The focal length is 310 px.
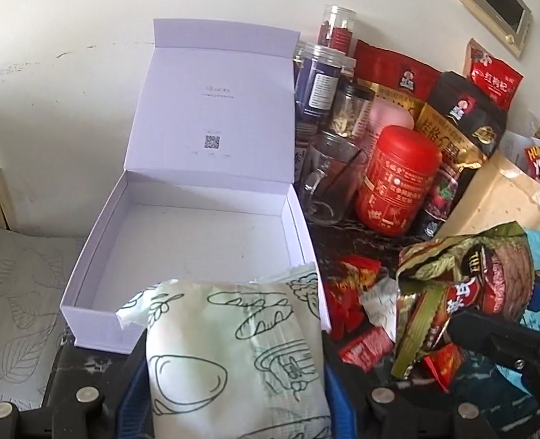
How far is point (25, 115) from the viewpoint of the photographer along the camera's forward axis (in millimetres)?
530

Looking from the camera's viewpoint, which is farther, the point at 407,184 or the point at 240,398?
the point at 407,184

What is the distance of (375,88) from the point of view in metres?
0.551

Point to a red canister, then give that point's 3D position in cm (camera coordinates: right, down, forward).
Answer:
(396, 179), at (17.7, -5.8, 40.2)

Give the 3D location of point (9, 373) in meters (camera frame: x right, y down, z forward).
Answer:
(-0.499, 0.286, 0.374)

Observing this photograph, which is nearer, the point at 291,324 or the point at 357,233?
the point at 291,324

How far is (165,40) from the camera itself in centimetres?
42.0

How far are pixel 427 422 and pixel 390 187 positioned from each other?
384mm

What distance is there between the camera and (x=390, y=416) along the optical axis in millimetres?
63

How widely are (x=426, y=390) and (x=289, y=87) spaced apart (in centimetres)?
43.9

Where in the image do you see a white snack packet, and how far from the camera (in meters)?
(227, 331), 0.090 meters

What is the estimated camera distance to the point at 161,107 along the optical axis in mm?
402

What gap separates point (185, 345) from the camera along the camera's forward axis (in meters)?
0.082

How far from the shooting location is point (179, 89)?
41.5 cm

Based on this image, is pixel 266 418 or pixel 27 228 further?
pixel 27 228

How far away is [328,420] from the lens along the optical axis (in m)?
0.076

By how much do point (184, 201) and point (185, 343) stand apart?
34.2 cm

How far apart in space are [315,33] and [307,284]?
557mm

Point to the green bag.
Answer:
(465,280)

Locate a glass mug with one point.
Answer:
[329, 186]

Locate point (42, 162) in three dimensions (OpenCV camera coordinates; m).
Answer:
(-0.563, -0.160, 0.610)
